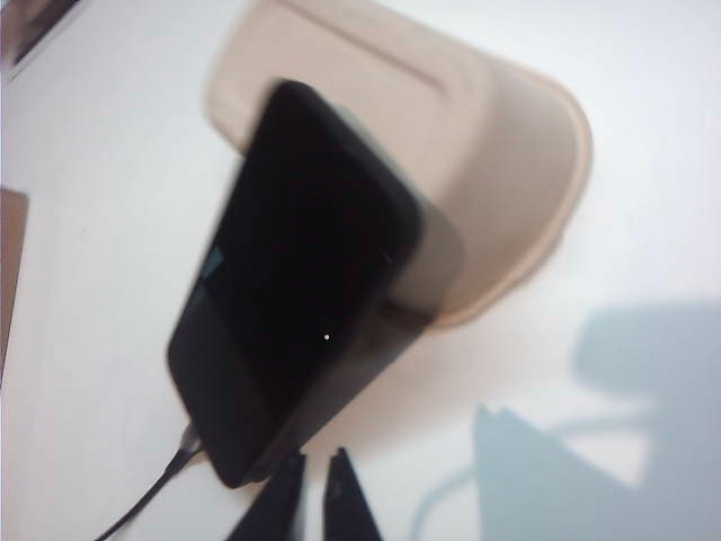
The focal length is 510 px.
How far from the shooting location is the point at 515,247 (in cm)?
18.8

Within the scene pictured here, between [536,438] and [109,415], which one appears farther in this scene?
[109,415]

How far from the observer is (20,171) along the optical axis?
490 mm

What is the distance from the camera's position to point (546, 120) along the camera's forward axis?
0.583 feet

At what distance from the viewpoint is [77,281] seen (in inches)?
14.83

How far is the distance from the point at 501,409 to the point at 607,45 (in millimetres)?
139

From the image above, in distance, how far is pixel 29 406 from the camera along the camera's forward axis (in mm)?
371

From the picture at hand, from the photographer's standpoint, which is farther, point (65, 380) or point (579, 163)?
point (65, 380)

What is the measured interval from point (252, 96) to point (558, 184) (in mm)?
132

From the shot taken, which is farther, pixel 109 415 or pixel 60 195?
pixel 60 195

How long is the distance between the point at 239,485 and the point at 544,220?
166 millimetres

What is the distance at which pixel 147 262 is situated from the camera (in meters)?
0.33

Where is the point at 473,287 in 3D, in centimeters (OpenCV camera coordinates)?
(4.0, 0.7, 19.1)

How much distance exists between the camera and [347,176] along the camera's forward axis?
15.5cm

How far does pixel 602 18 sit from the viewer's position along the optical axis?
0.19 metres

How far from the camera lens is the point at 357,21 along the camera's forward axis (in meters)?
0.20

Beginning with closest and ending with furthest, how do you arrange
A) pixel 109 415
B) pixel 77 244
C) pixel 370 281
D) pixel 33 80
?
pixel 370 281, pixel 109 415, pixel 77 244, pixel 33 80

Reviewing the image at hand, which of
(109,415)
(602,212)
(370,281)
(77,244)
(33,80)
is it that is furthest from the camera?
(33,80)

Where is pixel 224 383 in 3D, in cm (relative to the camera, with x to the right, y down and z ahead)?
(-6.0, 4.8, 21.6)

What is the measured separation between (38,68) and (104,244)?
11.49 inches

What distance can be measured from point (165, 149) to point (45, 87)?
0.831ft

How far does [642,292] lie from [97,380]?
316mm

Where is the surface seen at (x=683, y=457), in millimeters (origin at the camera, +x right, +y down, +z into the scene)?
(94, 56, 152)
